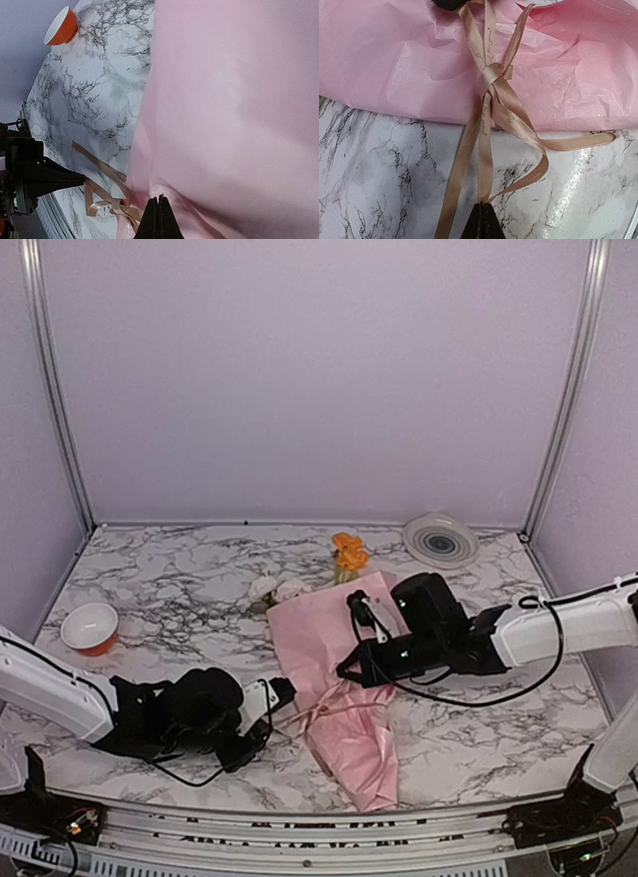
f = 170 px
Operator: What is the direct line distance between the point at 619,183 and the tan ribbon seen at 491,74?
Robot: The Euclidean distance from the point at 619,183 to the tan ribbon seen at 491,74 measures 13.4 centimeters.
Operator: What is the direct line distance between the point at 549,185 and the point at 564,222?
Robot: The Euclidean distance from the point at 549,185 to the point at 564,222 measures 3.2 centimeters.
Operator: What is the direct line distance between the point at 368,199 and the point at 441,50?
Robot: The Euclidean distance from the point at 368,199 to the point at 441,50 measures 15.0 centimeters.
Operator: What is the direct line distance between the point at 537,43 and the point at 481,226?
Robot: The Euclidean distance from the point at 537,43 to the point at 481,226 measures 13.1 centimeters.
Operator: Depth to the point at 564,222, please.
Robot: The point at 564,222 is at a depth of 9.9 centimeters.
